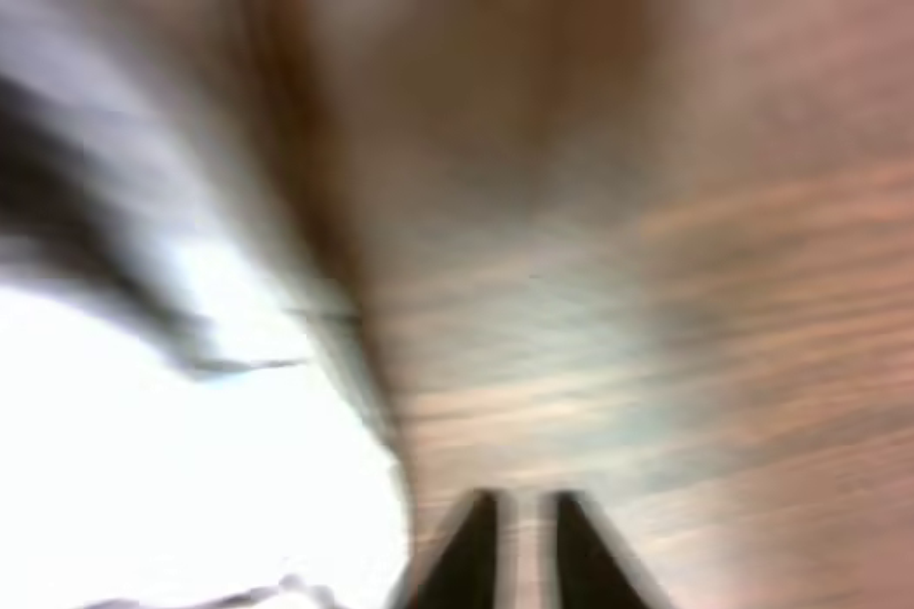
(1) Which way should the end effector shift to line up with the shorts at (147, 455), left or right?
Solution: left
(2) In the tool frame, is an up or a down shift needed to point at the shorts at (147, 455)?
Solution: down
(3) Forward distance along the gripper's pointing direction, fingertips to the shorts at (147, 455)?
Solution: 59 millimeters
